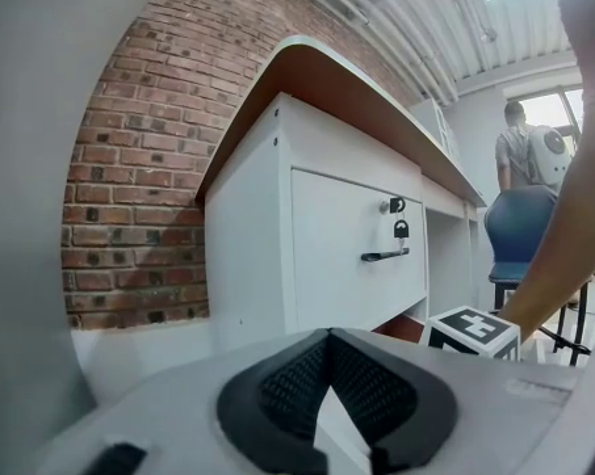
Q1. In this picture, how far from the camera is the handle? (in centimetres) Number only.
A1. 22.6

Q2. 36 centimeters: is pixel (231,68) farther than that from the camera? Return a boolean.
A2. true

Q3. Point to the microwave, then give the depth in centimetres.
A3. not in view

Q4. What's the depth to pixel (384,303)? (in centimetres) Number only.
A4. 25.2

